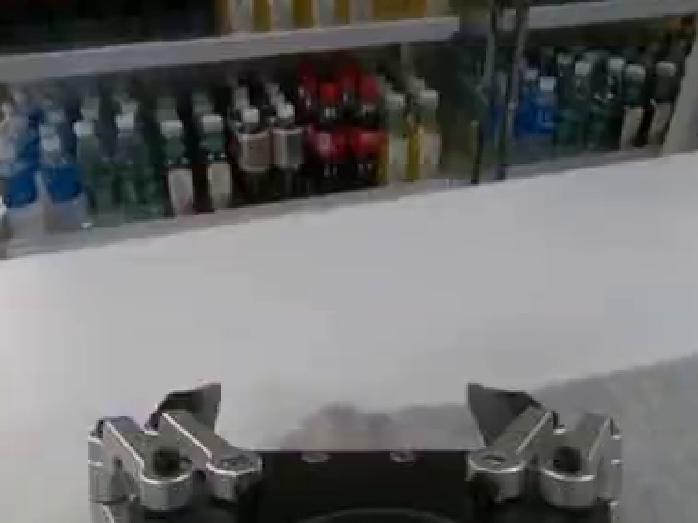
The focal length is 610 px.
From where the picture was taken, the spot at 363,433 is about 245 mm away.
Seen from the camera, the spot at 455,317 lies at a depth of 307 mm.
Relative to the camera, the spot at 192,80 sits at a depth of 1279 mm.
In camera coordinates, the spot at 107,107 has a depth of 1132 mm.
Seen from the camera, the spot at 24,488 lies at a depth of 221 mm.
